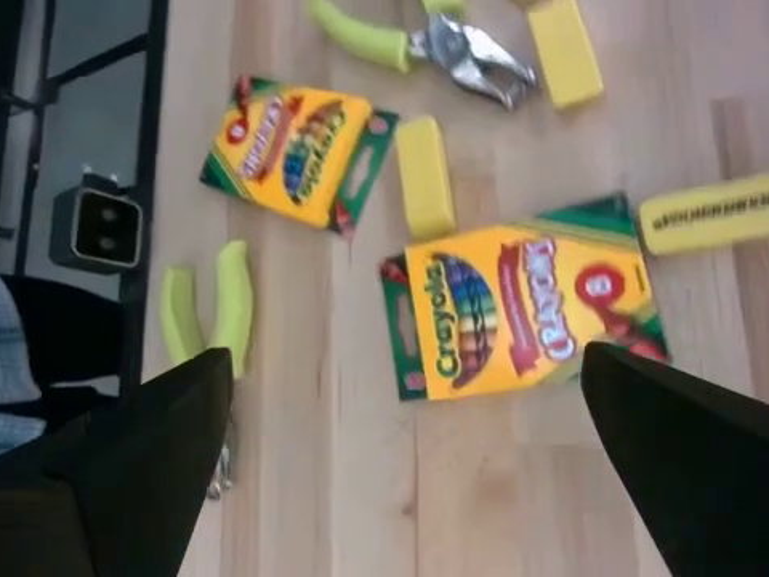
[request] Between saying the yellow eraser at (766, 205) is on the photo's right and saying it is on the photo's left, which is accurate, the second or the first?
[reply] the first
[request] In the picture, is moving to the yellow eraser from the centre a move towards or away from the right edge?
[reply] towards
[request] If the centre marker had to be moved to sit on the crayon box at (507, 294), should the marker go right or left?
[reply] right
